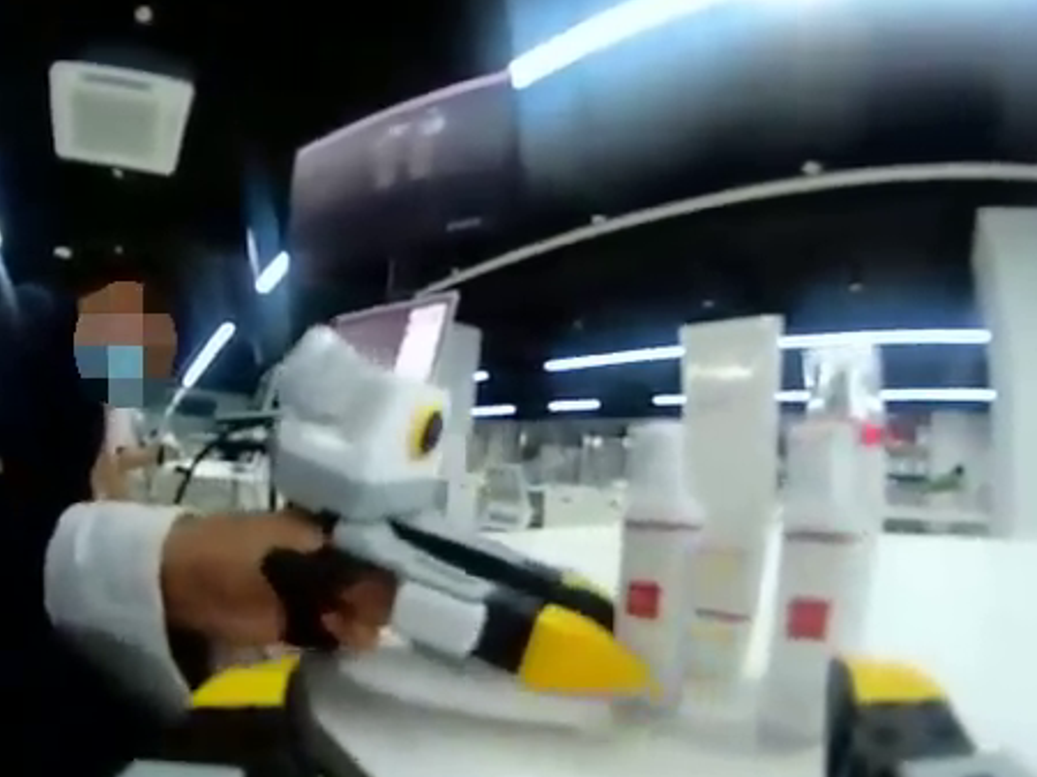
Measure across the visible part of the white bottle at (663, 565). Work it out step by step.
True size ≈ 2.7 cm
Edge pixels: (620, 562), (689, 567)
Size in the image = sqrt((689 - 620)^2 + (567 - 562)^2) = 69 px
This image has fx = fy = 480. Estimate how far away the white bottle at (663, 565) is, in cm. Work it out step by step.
Distance from the camera = focal length * true size / size in the image = 480 * 2.7 / 69 = 18.8 cm
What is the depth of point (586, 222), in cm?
332.2
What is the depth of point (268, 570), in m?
0.144
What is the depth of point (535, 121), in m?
2.285
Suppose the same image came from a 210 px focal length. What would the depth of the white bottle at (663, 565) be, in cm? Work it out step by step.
Distance from the camera = focal length * true size / size in the image = 210 * 2.7 / 69 = 8.2 cm
